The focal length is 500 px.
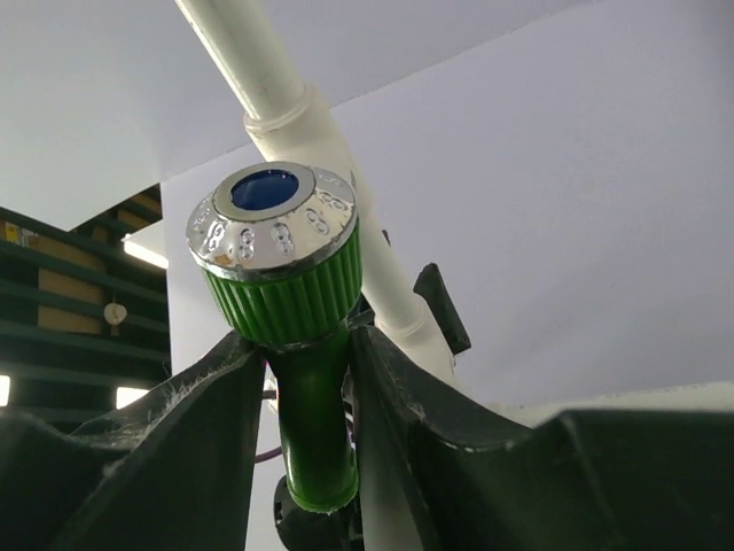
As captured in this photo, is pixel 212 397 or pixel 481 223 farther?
pixel 481 223

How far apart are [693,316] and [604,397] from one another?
134 millimetres

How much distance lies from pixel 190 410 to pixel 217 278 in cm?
3.0

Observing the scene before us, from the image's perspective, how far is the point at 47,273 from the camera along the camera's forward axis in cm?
208.6

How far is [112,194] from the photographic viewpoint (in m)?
0.958

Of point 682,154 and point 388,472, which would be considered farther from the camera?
point 682,154

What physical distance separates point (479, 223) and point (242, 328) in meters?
0.635

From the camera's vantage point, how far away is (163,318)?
2636 mm

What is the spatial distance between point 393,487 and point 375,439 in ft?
0.070

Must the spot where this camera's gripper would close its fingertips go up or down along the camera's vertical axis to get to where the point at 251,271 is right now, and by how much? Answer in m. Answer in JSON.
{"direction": "up", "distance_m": 0.018}

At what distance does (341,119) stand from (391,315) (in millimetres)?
629

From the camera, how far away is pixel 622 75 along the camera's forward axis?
0.701 metres

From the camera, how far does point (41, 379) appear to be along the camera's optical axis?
1.981m

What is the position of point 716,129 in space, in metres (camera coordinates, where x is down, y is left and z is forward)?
(-0.179, -0.423, 0.644)

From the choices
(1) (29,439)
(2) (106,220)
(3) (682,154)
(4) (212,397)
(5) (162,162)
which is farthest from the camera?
(2) (106,220)

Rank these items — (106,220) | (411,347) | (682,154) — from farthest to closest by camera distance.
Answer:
1. (106,220)
2. (682,154)
3. (411,347)

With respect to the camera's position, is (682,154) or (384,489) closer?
(384,489)

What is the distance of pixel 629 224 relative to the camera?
2.123 feet

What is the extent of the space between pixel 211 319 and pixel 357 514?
575mm

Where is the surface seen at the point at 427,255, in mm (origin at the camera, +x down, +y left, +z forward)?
(-29, -84, 724)

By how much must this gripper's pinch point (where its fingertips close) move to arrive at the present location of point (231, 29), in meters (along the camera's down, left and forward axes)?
(-0.102, 0.028, 0.016)

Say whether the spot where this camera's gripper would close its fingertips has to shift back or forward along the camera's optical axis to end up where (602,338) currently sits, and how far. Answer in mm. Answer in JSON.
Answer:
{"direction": "forward", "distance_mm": 471}

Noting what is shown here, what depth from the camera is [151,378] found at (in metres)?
2.519

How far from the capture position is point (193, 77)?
71.0 cm

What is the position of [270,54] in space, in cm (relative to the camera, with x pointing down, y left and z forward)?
(-8.0, 3.5, 17.6)

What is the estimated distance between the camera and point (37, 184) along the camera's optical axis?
87.2cm

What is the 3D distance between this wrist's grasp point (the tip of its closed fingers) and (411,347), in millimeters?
159
